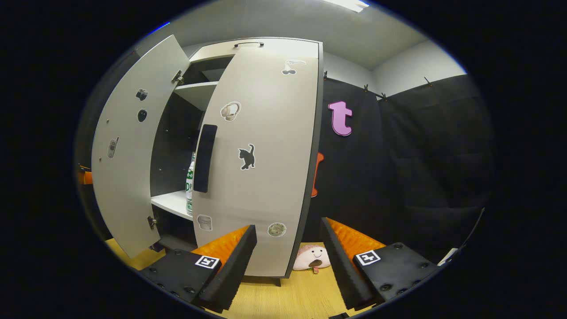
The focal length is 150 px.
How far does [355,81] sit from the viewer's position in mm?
1421

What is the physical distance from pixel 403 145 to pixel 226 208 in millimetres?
1145

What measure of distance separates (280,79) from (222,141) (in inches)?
9.76

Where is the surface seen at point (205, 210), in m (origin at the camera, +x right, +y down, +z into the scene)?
(-0.194, 0.133, 0.292)

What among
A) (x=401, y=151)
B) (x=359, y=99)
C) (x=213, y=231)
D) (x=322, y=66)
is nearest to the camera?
(x=213, y=231)

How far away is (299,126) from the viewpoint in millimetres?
333

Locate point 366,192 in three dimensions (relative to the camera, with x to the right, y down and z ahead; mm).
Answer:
(616, 255, 901)

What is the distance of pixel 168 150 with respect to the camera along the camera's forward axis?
0.44 m

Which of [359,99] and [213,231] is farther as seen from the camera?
[359,99]

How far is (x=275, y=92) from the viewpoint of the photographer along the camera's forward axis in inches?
12.92

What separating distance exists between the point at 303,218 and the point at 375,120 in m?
1.11

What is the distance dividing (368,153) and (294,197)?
0.88 meters

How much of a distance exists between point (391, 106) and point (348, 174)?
808 millimetres

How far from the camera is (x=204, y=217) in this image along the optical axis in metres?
0.29

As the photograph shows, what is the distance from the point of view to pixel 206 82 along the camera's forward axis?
550mm

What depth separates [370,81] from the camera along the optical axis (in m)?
1.48

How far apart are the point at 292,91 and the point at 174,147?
0.54 metres

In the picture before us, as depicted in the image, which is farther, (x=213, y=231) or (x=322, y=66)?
(x=322, y=66)

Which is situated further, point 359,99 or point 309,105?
point 359,99

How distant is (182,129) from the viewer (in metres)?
0.52

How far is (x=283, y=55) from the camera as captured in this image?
13.50 inches

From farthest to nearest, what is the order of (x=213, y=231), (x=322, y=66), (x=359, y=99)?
1. (x=359, y=99)
2. (x=322, y=66)
3. (x=213, y=231)

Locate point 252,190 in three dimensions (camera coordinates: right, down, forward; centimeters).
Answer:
(-7.2, 7.1, 31.2)
